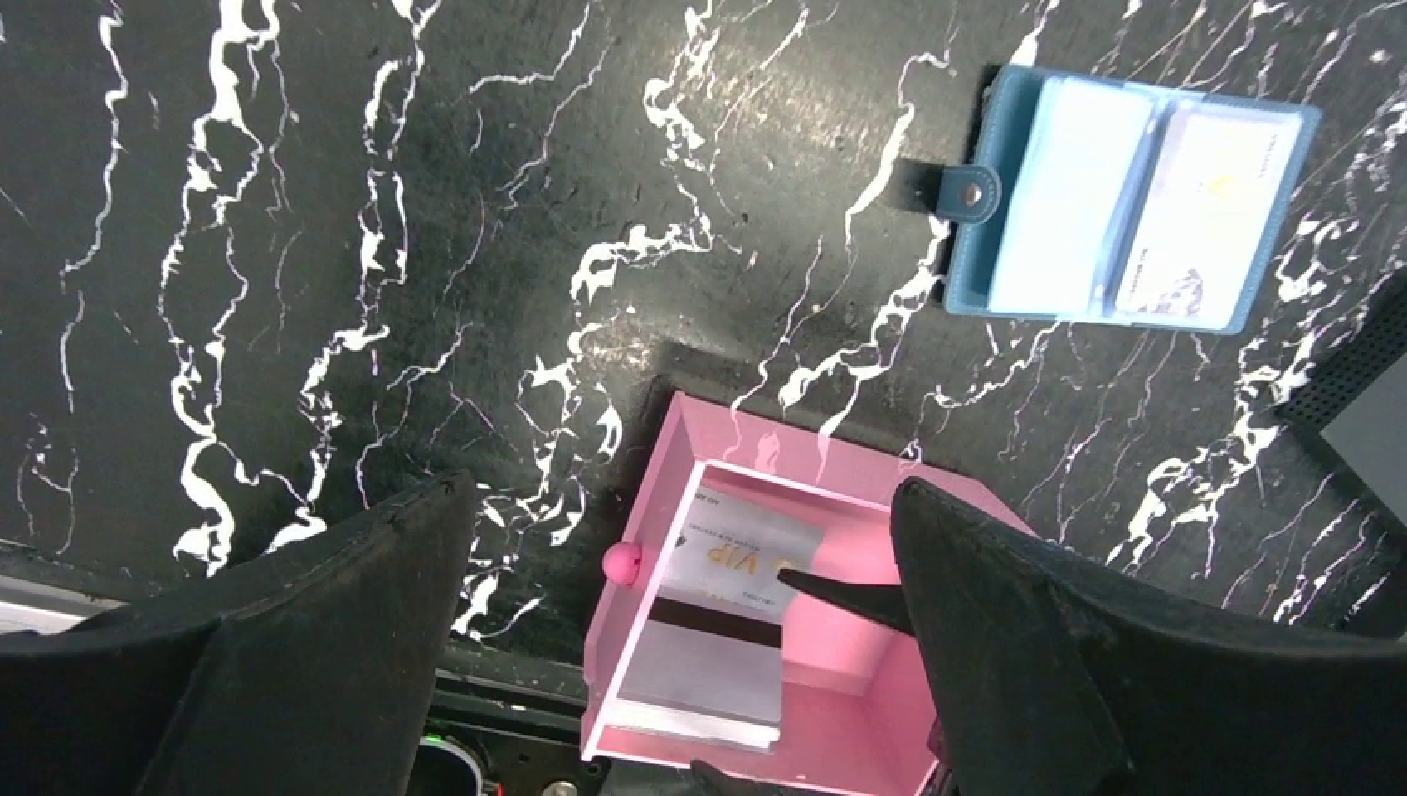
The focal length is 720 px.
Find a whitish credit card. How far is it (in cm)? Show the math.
Pixel: (1223, 156)
Opposite edges: (1175, 317), (1239, 108)
Size in the image = √((1239 − 1175)² + (317 − 108)²) = 219 px
Actual size ≈ 9.1 cm
Depth = focal length × actual size / size in the image = 720 × 9.1 / 219 = 29.9 cm
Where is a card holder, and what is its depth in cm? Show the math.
Pixel: (1115, 199)
Opposite edges: (1105, 323), (1139, 83)
Size in the image = √((1139 − 1105)² + (323 − 83)²) = 242 px
Actual size ≈ 10.3 cm
Depth = focal length × actual size / size in the image = 720 × 10.3 / 242 = 30.6 cm
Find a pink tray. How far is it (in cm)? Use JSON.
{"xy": [856, 703], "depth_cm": 39.5}
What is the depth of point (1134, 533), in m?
0.396
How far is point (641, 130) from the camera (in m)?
0.286
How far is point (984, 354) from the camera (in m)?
0.343
